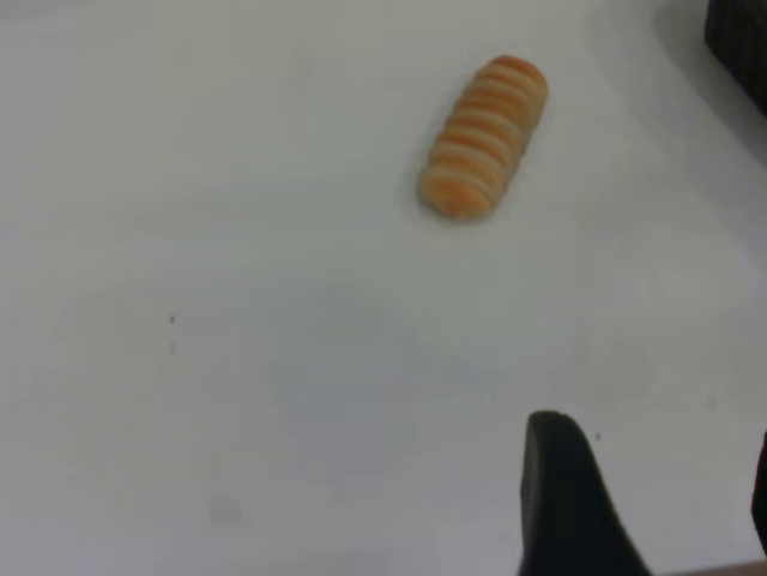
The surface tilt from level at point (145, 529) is 0°.
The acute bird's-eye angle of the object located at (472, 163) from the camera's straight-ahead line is 21°.
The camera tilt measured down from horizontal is 63°.
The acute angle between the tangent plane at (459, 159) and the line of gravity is 73°.
